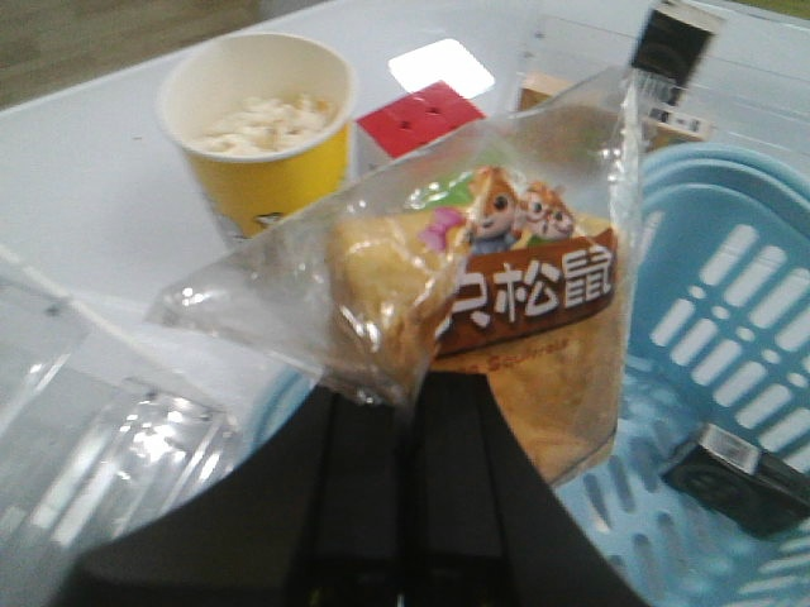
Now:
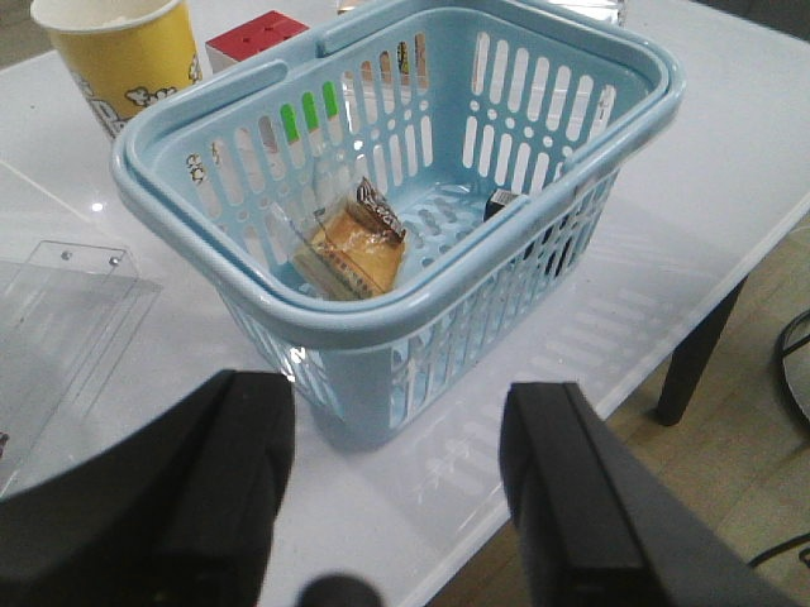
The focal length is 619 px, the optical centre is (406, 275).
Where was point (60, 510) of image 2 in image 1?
on the gripper
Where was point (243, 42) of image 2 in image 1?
[401, 127]
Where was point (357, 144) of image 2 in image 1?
hidden
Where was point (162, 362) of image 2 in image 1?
hidden
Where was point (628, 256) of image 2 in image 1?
out of view
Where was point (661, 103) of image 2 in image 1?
out of view
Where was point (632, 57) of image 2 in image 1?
out of view
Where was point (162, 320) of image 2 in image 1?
hidden
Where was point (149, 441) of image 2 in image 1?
on the gripper
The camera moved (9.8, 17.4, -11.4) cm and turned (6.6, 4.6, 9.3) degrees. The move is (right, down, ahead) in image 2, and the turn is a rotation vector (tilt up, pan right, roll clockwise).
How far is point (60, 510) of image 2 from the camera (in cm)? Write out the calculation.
Same point in image 1: it moves with the camera, so can't triangulate
Depth by eye ≈ 7.2 cm
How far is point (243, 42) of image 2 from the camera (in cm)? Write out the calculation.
Same point in image 1: (401, 127)
Lens distortion: small
Without the rotation = (401, 127) rotated by (-6.6, -4.6, -9.3) degrees = (334, 207)
Disparity in y = 207 − 42 = 165 px
Pixels from centre = 207 − 275 = -68 px
Depth = (focal length × move down − pixels from centre × move ahead) ÷ disparity = (619 × 17.4 − (-68) × (-11.4)) ÷ 165 = (10770.6 − 775.2) ÷ 165 = 9995.4 ÷ 165 = 60.6 cm
